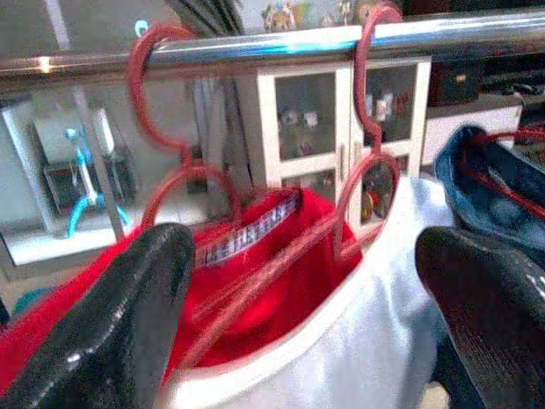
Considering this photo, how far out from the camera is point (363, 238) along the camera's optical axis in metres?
0.220

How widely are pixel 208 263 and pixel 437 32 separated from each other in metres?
0.202

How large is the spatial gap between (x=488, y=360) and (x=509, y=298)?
0.017 metres

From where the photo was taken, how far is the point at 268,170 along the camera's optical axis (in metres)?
1.088

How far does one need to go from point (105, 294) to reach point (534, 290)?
76 millimetres

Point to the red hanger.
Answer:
(375, 136)

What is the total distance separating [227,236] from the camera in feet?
0.857

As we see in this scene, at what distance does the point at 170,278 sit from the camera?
0.277 ft

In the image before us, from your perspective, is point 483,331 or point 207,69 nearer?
point 483,331

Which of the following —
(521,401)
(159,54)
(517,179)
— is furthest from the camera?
(517,179)

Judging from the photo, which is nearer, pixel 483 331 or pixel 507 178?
pixel 483 331

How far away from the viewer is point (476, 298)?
7.5 centimetres

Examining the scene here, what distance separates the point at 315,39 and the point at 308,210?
0.406ft

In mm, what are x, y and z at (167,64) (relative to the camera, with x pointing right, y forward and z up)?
(-59, 202, 79)

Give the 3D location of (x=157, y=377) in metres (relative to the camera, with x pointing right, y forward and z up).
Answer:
(-0.025, 0.078, -0.038)

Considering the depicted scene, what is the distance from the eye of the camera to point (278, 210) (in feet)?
0.916

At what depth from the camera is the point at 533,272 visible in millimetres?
66

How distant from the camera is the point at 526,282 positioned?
64mm
